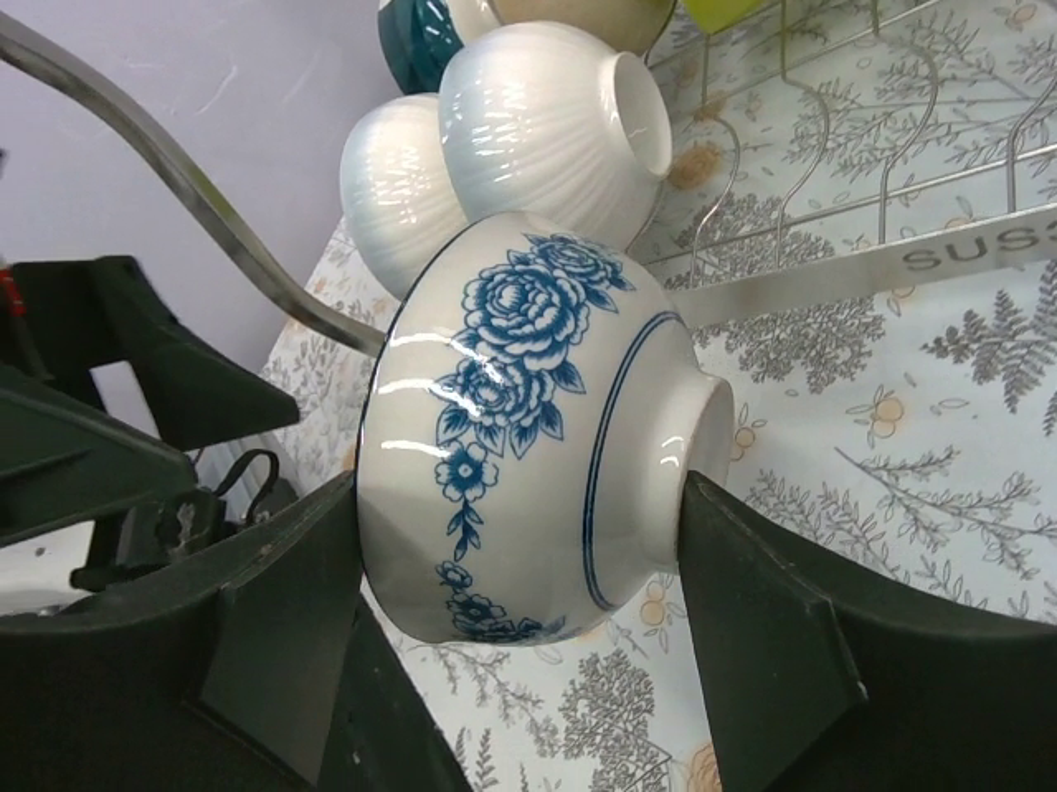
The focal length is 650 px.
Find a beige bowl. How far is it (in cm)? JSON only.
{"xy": [630, 25], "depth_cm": 31.9}
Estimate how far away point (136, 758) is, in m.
0.065
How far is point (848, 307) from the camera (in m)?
0.280
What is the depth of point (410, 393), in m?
0.124
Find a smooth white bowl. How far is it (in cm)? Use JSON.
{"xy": [555, 131], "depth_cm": 25.0}
